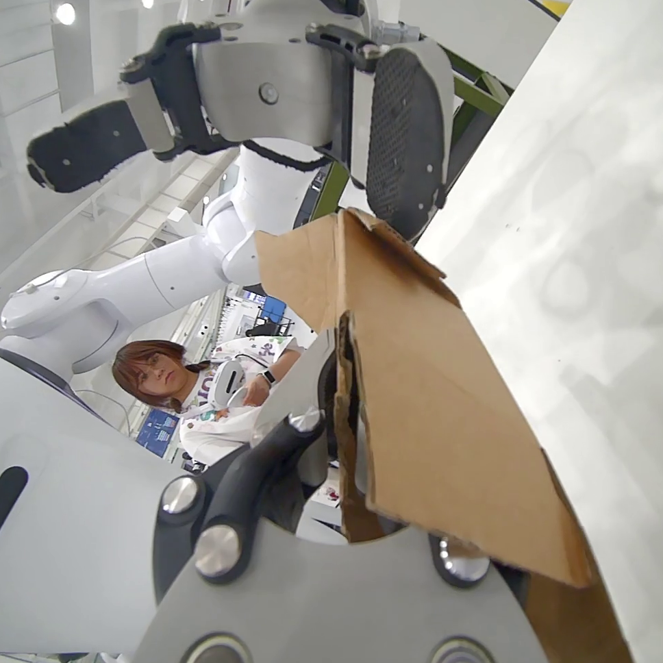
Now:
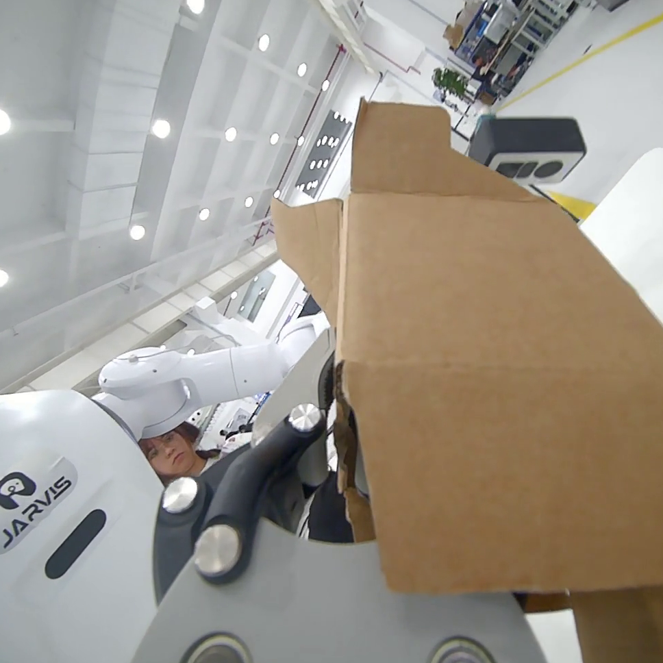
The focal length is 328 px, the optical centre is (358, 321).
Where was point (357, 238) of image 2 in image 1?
moved
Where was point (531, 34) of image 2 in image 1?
out of view
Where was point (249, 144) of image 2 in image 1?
[173, 6]
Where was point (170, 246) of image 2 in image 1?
hidden
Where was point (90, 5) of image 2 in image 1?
out of view
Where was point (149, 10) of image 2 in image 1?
out of view
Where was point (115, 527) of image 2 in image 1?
[40, 482]
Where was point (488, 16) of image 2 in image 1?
out of view
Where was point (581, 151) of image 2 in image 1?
out of view
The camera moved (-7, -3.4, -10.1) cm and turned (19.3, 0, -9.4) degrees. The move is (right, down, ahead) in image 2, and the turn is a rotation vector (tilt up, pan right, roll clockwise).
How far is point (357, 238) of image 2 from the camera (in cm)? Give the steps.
Match in image 1: it moved, so can't triangulate
Depth ≈ 9.4 cm
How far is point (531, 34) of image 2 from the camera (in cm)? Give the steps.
Match in image 1: out of view, so can't triangulate
Depth ≈ 290.4 cm
